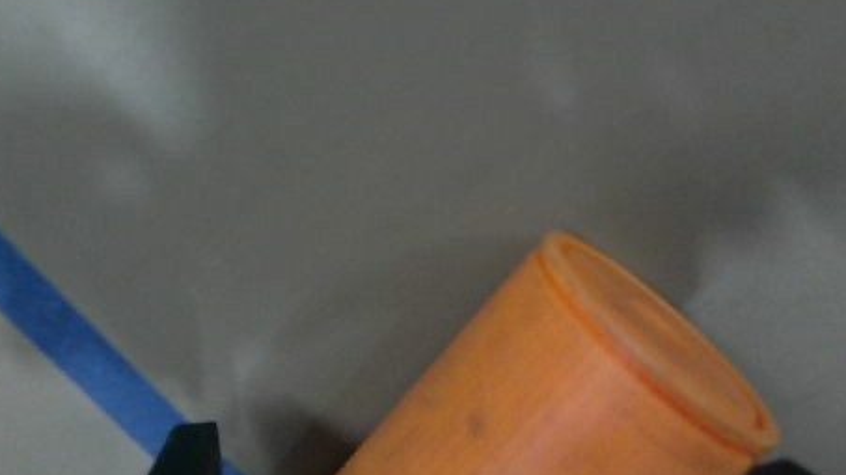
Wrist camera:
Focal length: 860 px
Sideways and up-down adjustment to point the claw at the plain orange cylinder? Answer: About 0.4 inches right and 0.9 inches up.
Please report the distance between the lens and the plain orange cylinder. Answer: Depth: 4.6 inches.
